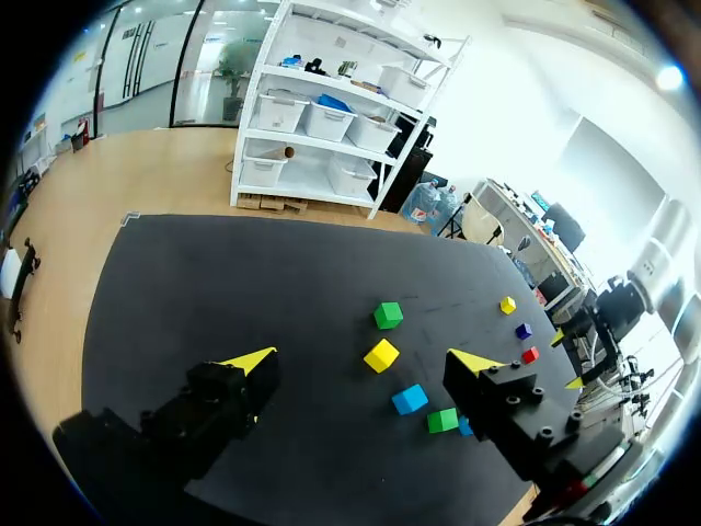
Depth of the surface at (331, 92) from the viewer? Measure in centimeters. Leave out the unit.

132.8

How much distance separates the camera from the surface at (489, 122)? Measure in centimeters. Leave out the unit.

201.0

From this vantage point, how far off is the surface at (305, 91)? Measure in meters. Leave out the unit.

1.265

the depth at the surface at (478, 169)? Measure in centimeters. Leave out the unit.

249.6

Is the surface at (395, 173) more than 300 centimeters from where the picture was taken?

No.

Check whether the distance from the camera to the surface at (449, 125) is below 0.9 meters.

No.

